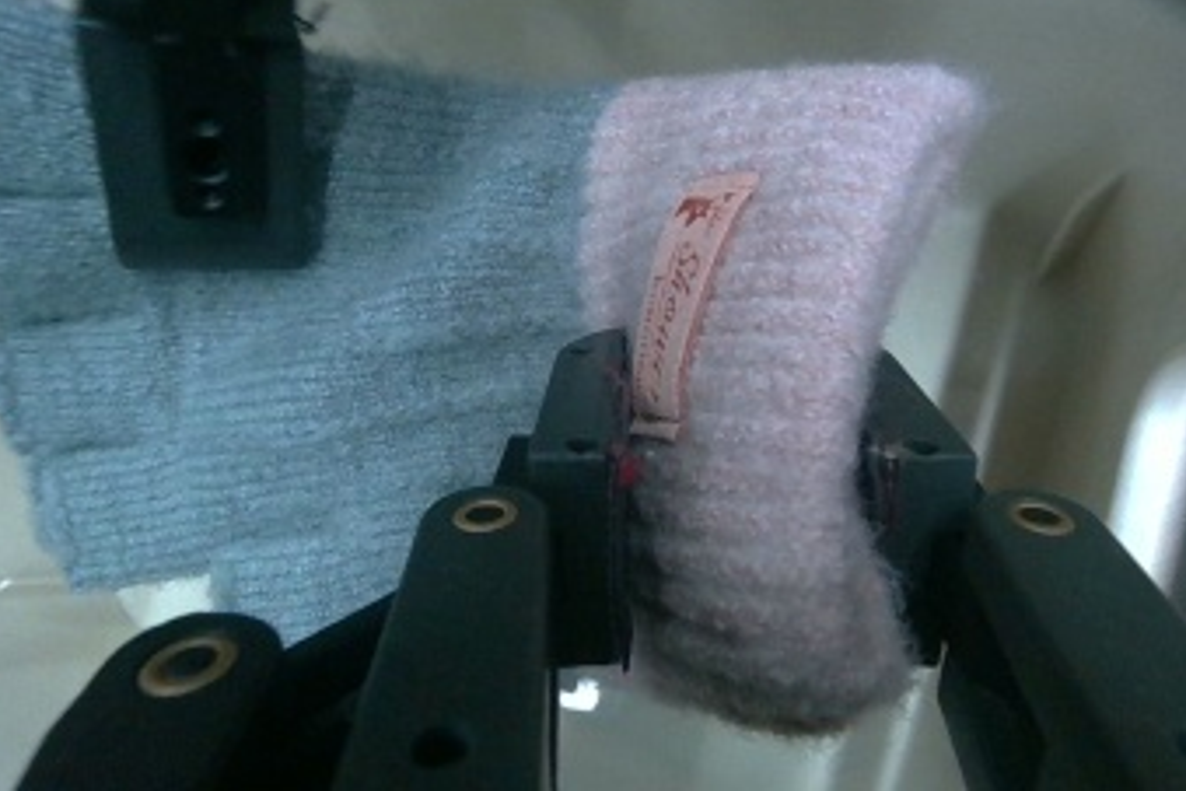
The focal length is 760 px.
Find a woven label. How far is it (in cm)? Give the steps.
Position in the image: (701, 222)
Opposite edges: (641, 430), (719, 176)
Size in pixels = sqrt((719 - 641)**2 + (430 - 176)**2) = 266 px
Physical size ~ 3.4 cm
Depth = focal length * physical size / size in pixels = 760 * 3.4 / 266 = 9.7 cm
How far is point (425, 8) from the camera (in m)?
0.249
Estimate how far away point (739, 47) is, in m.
0.206
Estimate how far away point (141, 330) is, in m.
0.112
